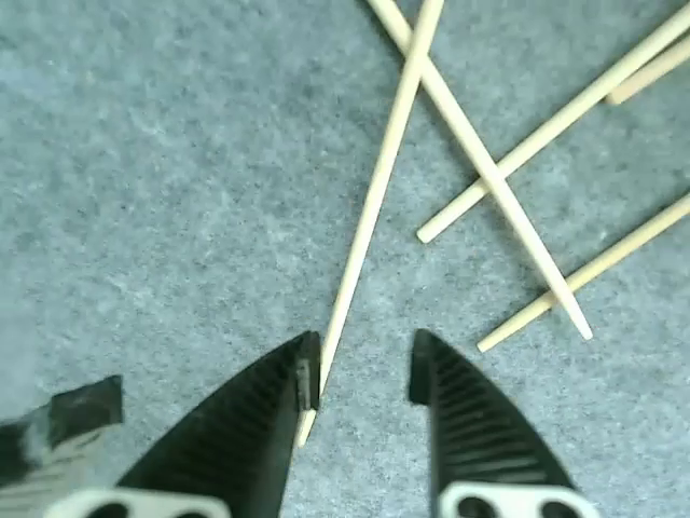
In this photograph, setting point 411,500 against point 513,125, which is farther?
point 411,500

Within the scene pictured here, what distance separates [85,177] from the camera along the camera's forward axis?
190mm

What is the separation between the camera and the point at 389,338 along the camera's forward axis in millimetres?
223

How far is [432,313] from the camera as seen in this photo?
8.55 inches

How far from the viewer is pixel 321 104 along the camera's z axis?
7.10 inches

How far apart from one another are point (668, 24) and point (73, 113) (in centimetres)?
21.4

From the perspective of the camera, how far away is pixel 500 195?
7.43 inches

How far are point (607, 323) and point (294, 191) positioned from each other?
0.149 meters

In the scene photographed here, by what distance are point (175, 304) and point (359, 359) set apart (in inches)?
3.42

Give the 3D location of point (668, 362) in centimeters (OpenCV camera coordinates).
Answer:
(15.1, 4.7, 22.6)

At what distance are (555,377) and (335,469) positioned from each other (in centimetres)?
11.9

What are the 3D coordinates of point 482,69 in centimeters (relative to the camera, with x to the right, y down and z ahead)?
(5.0, -6.8, 17.6)

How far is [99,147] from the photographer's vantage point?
0.615 ft

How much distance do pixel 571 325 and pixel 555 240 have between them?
0.142 feet

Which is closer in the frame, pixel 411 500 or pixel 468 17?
pixel 468 17

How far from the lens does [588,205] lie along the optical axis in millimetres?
195

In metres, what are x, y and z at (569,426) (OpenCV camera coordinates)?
(0.112, 0.082, 0.242)

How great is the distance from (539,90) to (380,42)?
6.1 centimetres

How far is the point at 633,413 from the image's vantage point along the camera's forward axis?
0.238 m

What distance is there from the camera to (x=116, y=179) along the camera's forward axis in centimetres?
19.0

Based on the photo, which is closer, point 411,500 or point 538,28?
point 538,28
